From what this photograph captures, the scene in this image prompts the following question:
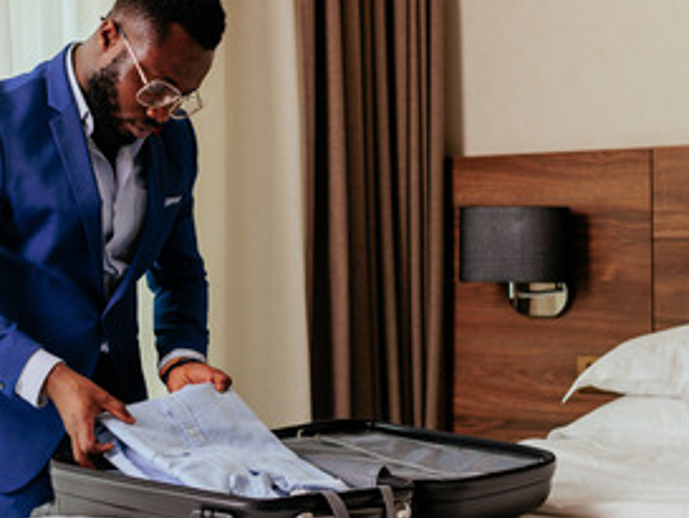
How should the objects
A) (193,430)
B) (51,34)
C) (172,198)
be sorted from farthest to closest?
(51,34), (172,198), (193,430)

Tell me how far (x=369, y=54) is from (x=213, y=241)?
684 mm

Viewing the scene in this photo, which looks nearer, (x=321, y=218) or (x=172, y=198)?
(x=172, y=198)

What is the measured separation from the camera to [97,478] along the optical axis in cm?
215

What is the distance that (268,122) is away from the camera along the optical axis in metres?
4.13

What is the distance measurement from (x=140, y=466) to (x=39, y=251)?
0.55 metres

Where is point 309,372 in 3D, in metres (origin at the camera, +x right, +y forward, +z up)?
(-0.09, 4.14, -0.30)

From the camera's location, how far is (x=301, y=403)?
406 centimetres

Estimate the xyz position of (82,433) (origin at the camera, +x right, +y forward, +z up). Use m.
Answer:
(-0.38, 2.27, -0.25)

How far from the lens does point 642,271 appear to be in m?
3.91

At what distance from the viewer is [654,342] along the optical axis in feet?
11.6

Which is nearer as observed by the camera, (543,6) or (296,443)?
(296,443)

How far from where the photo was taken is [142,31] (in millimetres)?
2530

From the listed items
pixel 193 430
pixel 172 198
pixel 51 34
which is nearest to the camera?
pixel 193 430

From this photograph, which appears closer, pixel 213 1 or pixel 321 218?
pixel 213 1

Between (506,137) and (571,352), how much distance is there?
0.67 meters

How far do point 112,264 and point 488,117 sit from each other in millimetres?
1873

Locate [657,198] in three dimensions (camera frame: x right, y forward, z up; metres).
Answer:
(0.74, 3.89, 0.14)

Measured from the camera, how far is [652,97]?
4049 mm

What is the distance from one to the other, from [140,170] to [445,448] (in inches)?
28.6

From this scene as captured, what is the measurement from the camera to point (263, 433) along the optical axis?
2327mm

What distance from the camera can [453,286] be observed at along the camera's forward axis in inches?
172

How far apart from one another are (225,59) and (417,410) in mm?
1079
